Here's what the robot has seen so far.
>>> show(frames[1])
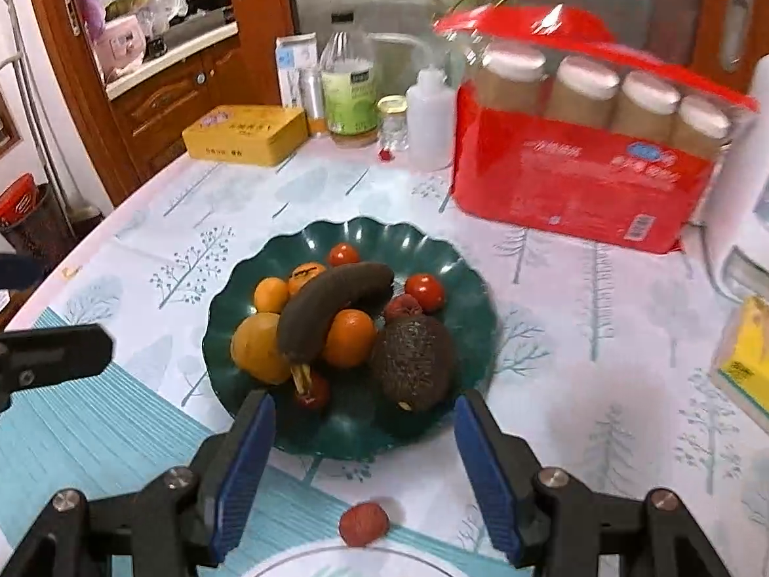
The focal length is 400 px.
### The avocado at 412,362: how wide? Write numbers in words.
Fifty-eight millimetres

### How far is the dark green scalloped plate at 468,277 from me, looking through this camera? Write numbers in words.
Three hundred forty millimetres

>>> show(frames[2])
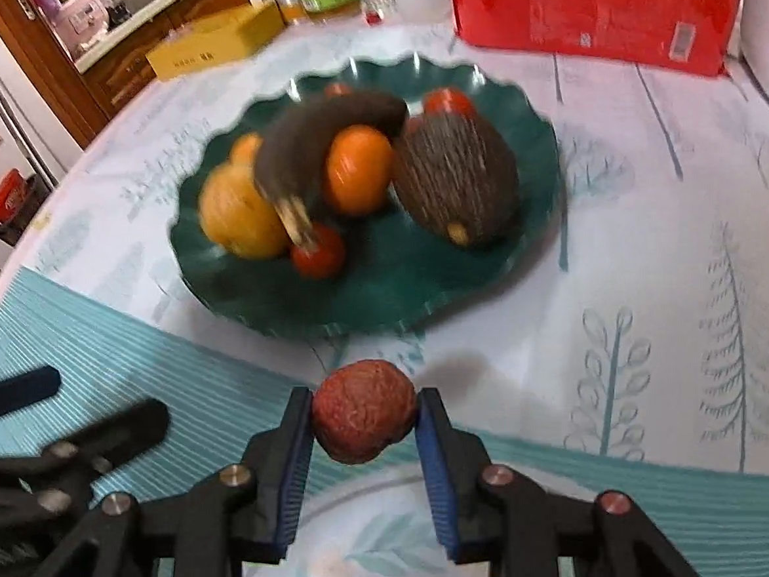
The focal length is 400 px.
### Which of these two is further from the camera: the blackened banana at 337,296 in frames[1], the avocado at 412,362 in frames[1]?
The blackened banana

